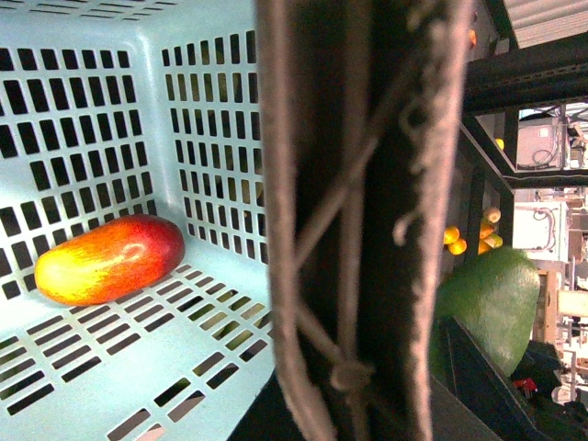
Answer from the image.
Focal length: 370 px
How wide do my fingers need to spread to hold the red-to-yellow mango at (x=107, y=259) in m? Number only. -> 0.057
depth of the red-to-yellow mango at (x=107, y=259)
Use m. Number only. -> 0.273
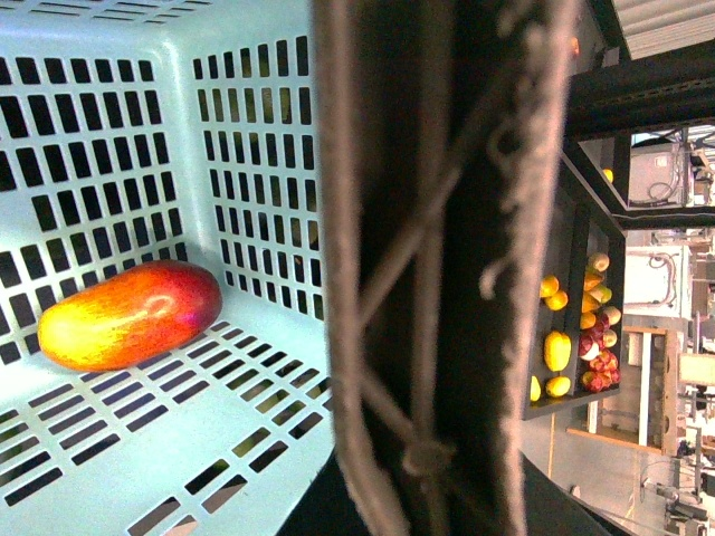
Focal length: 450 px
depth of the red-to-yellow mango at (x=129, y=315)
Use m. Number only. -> 0.272
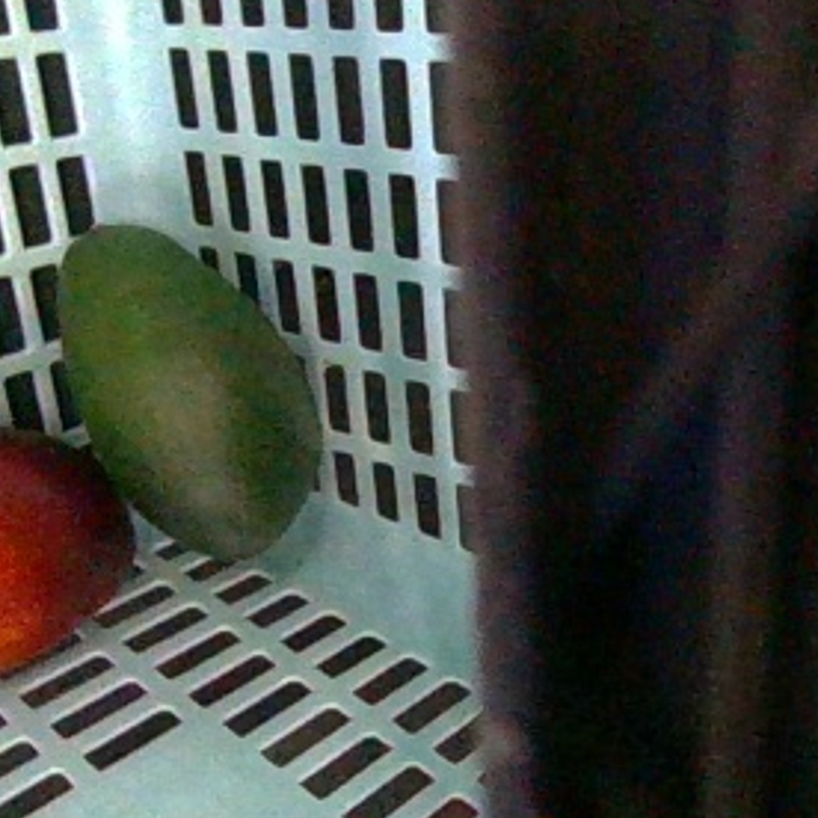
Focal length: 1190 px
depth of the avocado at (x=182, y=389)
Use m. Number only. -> 0.295
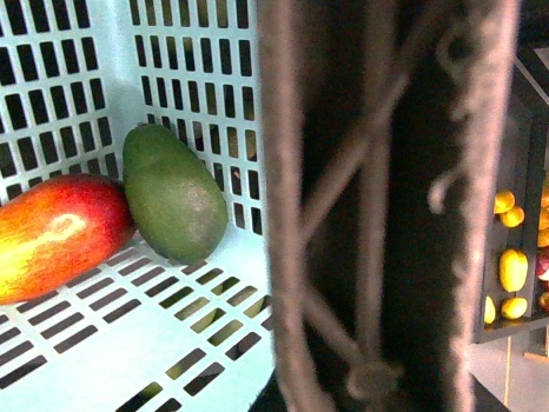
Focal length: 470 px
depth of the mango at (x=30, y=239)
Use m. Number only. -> 0.251
